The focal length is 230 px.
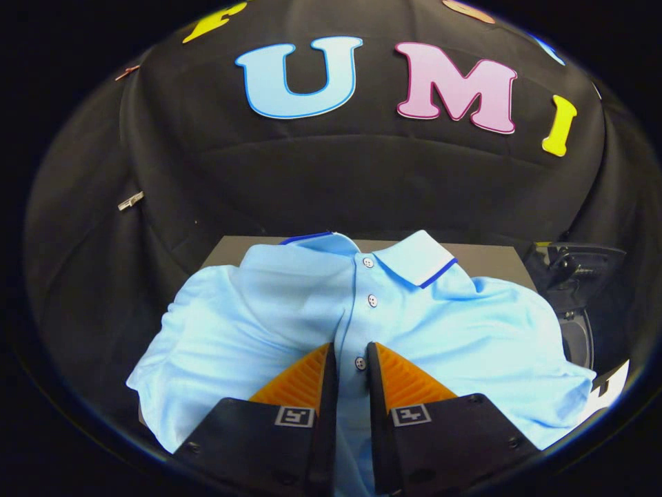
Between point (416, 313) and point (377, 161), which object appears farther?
point (377, 161)

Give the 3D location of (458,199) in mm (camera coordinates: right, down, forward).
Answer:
(400, -184, 624)

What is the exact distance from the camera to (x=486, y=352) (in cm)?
11.8

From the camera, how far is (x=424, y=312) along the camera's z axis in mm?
158

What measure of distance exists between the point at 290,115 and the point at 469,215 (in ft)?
2.164

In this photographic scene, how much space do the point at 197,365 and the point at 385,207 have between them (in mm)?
667

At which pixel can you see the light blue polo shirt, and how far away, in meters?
(458, 330), 0.139 meters

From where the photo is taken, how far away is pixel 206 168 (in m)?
0.613

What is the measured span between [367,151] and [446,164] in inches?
9.15

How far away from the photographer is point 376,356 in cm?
11.8

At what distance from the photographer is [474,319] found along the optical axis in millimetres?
143

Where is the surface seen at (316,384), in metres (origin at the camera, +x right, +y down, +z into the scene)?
(-0.009, 0.076, 0.091)

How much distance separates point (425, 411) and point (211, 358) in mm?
149

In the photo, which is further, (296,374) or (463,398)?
(296,374)

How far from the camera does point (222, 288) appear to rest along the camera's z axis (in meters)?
0.181

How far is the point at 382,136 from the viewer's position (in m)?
0.521

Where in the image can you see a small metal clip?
(130, 201)

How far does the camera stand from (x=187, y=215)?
0.751 meters

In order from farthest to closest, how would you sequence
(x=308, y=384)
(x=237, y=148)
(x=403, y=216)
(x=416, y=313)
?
(x=403, y=216) → (x=237, y=148) → (x=416, y=313) → (x=308, y=384)
